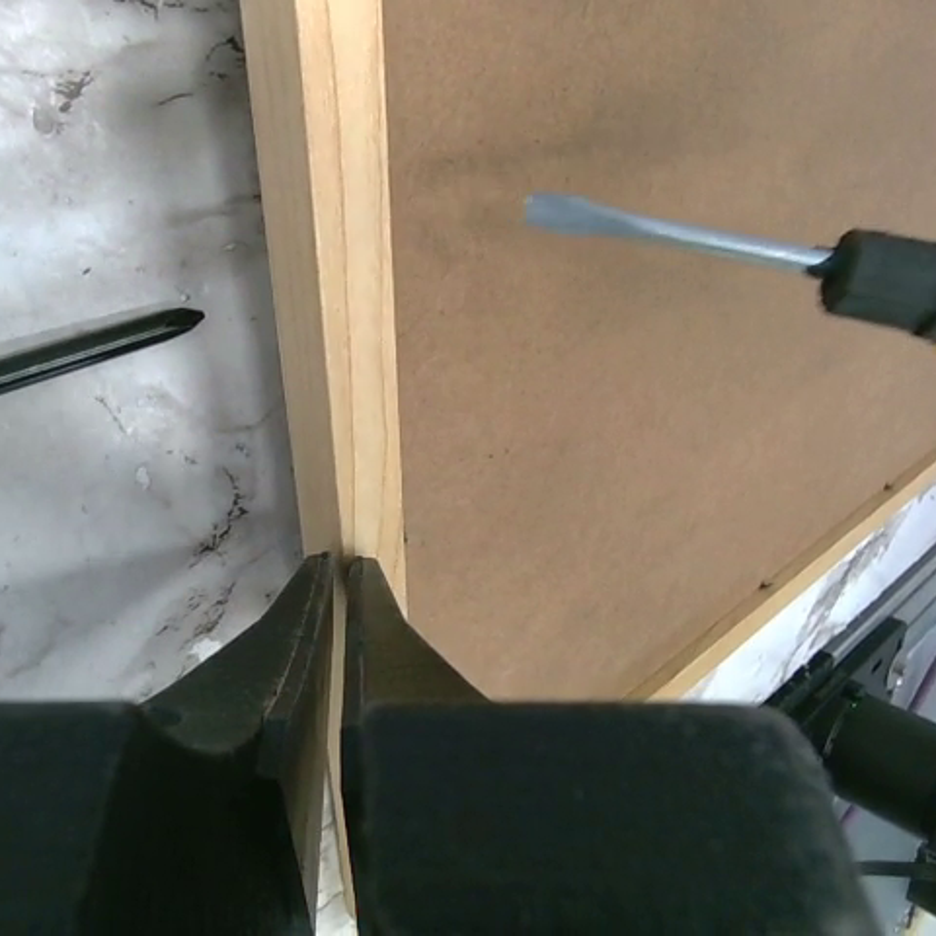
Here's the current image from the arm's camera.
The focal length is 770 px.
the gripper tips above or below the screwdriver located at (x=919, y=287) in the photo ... below
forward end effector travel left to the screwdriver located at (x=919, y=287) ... 0.012 m
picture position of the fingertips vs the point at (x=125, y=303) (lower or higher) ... lower
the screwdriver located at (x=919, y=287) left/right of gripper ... right
